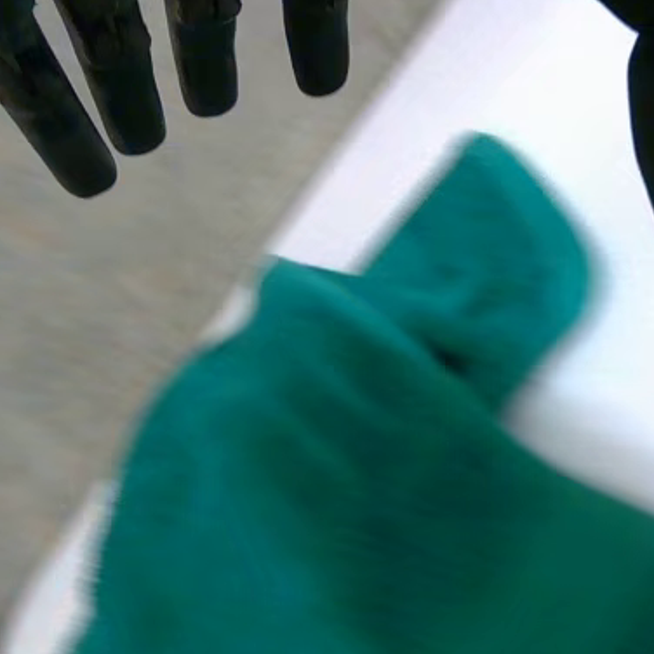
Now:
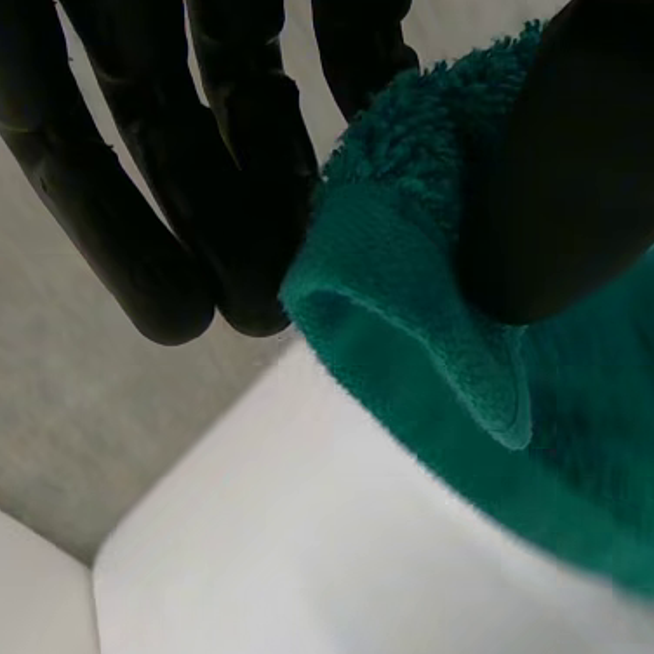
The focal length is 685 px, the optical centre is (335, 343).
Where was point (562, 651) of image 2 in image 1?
out of view
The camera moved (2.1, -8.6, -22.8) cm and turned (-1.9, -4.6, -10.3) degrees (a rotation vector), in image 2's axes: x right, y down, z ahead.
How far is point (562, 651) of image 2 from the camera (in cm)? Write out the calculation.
In image 1: out of view, so can't triangulate
Depth by eye ≈ 32.6 cm
